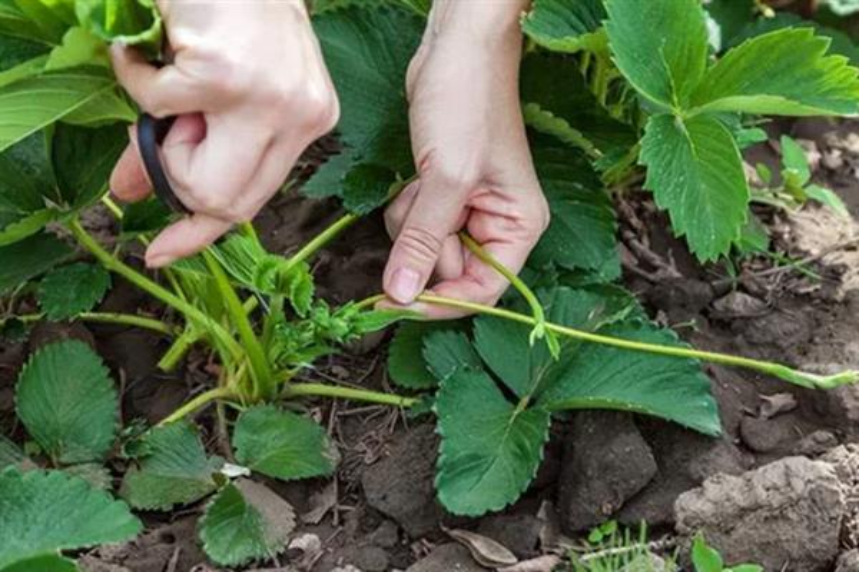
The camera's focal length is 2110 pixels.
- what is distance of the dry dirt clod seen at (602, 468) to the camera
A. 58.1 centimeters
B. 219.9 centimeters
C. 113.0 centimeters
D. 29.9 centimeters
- C. 113.0 centimeters
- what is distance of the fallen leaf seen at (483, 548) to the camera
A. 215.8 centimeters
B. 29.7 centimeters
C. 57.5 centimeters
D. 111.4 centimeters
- D. 111.4 centimeters
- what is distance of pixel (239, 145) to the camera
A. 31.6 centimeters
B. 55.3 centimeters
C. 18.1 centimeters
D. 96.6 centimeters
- D. 96.6 centimeters
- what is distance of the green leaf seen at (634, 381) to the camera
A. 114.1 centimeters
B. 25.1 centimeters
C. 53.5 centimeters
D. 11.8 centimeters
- A. 114.1 centimeters
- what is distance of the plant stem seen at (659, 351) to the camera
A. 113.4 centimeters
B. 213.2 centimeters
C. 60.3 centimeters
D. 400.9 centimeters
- A. 113.4 centimeters
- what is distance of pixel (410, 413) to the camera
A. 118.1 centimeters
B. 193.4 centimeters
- A. 118.1 centimeters
